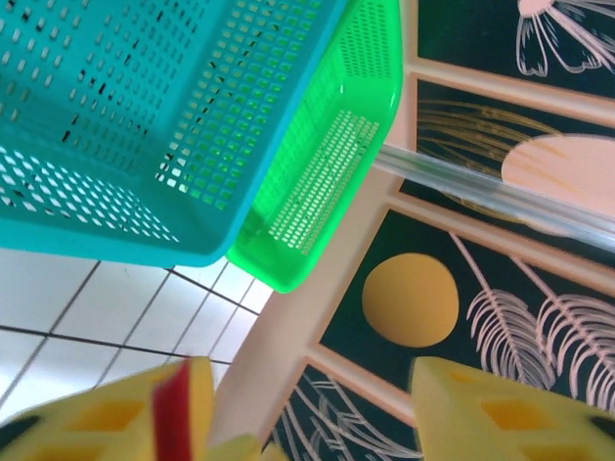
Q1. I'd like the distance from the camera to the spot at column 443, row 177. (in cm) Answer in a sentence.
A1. From the viewpoint of this photo, the spot at column 443, row 177 is 78 cm away.

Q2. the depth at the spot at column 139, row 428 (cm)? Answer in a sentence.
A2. The range from the camera to the spot at column 139, row 428 is 6 cm.

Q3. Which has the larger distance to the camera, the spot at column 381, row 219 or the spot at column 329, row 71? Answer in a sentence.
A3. Between the spot at column 381, row 219 and the spot at column 329, row 71, the greater distance from the camera belongs to the spot at column 381, row 219.

